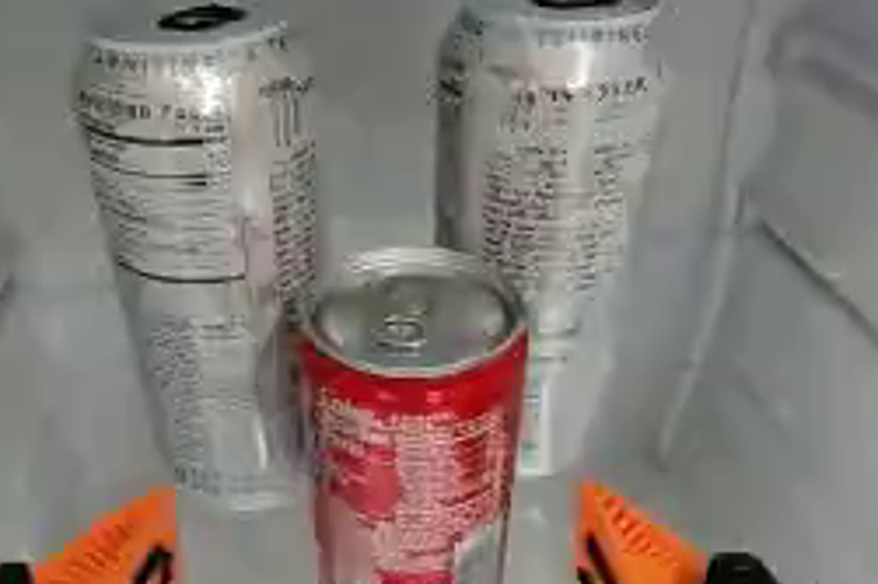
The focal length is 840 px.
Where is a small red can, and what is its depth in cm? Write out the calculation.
Pixel: (418, 337)
Endpoints: (309, 447), (515, 447)
Size in the image = 515 - 309 = 206 px
Physical size: about 5.0 cm
Distance from the camera = focal length * physical size / size in the image = 840 * 5.0 / 206 = 20.4 cm
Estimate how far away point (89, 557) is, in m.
0.16
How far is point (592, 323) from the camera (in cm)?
25.4
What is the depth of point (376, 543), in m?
0.21
